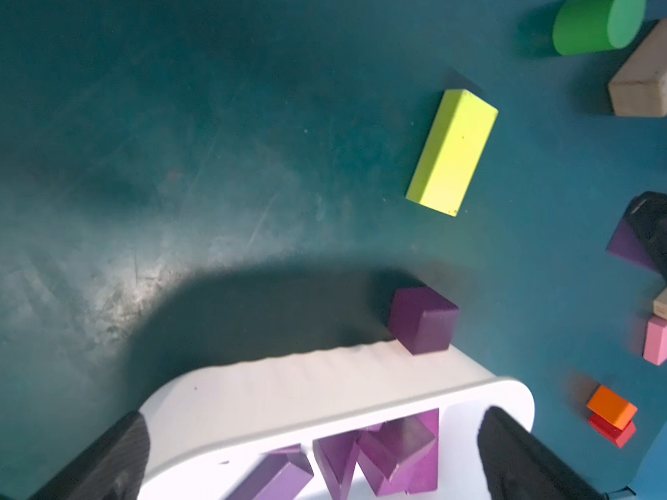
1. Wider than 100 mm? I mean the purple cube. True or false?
False
